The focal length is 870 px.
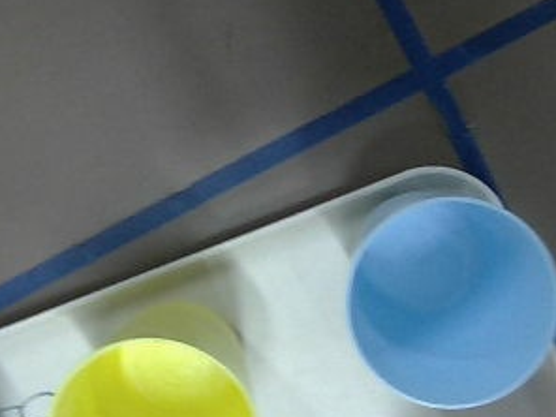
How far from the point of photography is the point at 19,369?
1.287ft

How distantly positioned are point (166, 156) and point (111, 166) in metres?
0.02

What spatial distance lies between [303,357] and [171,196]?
0.09 meters

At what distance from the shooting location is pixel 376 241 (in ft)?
1.20

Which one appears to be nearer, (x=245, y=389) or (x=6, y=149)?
(x=245, y=389)

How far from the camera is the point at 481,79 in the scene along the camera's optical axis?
1.226 ft

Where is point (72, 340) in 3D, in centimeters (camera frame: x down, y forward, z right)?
(5.9, 39.0, -9.1)

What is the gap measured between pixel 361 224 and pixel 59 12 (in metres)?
0.16

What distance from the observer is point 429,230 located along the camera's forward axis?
1.201ft

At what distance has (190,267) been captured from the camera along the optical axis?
15.12 inches

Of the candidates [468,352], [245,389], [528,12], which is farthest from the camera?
[528,12]

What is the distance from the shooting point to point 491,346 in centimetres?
33.2

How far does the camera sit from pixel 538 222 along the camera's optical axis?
38.4 centimetres

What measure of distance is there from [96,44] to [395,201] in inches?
5.59

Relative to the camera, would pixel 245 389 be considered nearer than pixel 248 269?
Yes

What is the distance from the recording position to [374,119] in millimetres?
376

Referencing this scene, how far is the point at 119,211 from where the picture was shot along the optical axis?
38.3 centimetres

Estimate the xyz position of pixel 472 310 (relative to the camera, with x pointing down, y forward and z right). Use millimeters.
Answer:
(42, 356, 80)

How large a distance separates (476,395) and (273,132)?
0.462 ft

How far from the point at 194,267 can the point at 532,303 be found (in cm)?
14.7

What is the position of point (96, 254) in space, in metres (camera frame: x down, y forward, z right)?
(0.020, 0.386, -0.079)

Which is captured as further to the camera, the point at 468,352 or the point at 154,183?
the point at 154,183

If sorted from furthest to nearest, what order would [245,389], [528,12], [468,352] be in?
1. [528,12]
2. [468,352]
3. [245,389]
